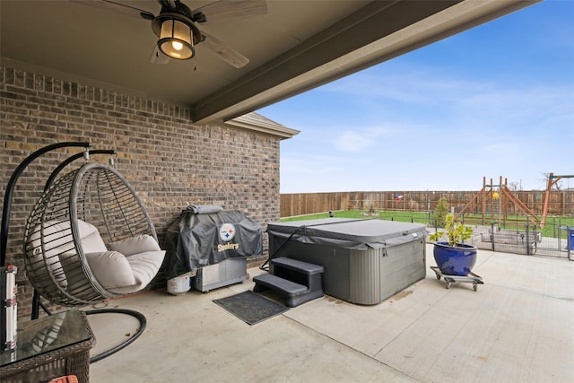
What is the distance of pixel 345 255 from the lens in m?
3.47

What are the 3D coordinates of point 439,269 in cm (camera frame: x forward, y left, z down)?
(427, -256, 131)

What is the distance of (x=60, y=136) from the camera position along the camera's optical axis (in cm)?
329

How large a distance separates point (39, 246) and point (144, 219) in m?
1.61

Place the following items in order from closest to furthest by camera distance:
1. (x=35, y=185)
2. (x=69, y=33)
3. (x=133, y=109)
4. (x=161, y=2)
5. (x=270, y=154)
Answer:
1. (x=161, y=2)
2. (x=69, y=33)
3. (x=35, y=185)
4. (x=133, y=109)
5. (x=270, y=154)

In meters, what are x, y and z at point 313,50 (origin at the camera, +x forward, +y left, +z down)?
(2.66, -0.28, -1.47)

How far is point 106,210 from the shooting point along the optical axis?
3549 millimetres

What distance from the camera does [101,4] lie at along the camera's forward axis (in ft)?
5.71

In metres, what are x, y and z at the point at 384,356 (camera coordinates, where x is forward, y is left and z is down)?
(2.29, -0.87, 1.48)

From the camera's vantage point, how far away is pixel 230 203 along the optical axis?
4.97 metres

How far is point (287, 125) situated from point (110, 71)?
11.0ft

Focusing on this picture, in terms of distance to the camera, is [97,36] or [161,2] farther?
[97,36]

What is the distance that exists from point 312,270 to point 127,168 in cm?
309

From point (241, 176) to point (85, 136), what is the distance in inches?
99.1

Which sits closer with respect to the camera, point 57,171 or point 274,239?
point 57,171

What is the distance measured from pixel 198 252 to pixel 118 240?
1.20m

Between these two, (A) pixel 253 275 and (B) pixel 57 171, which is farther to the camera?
(A) pixel 253 275

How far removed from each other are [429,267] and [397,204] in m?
12.6

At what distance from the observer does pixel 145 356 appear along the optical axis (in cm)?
233

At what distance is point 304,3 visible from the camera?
210 centimetres

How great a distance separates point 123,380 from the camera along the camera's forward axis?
201cm

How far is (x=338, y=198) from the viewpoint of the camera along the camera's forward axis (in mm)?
17594

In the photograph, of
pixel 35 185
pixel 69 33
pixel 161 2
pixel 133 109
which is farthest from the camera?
pixel 133 109
